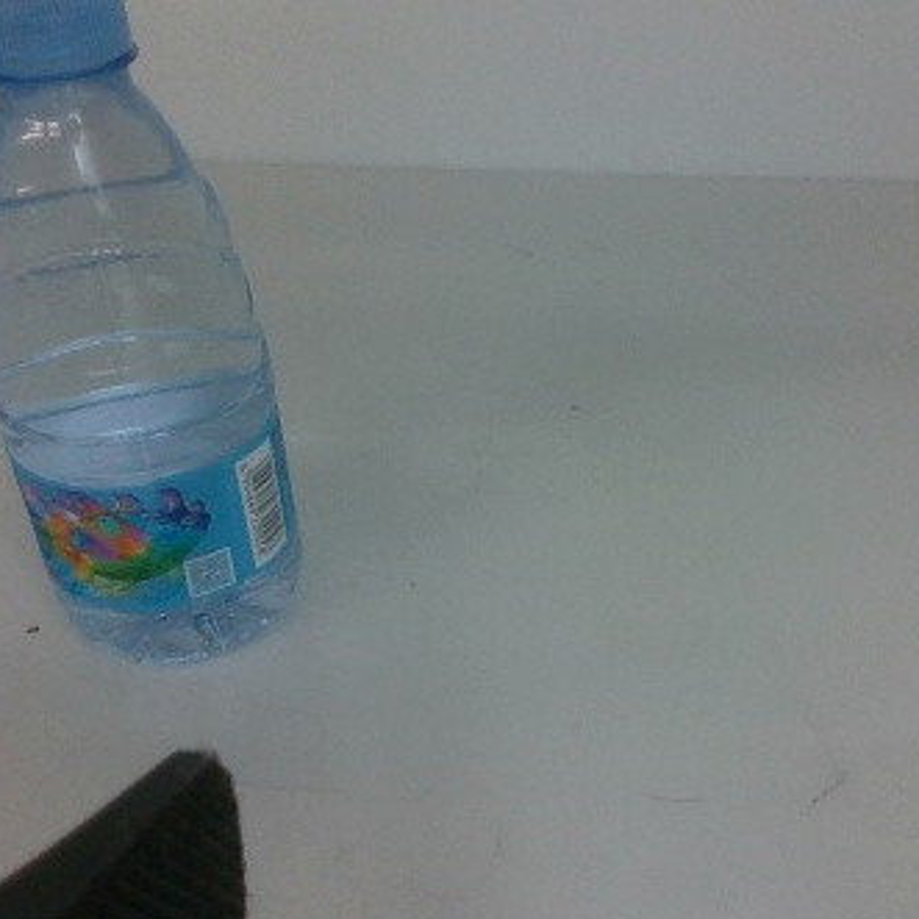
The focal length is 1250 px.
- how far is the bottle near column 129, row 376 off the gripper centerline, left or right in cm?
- Close to 10 cm to the left.
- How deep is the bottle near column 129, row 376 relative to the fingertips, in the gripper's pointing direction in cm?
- That'd be 18 cm.
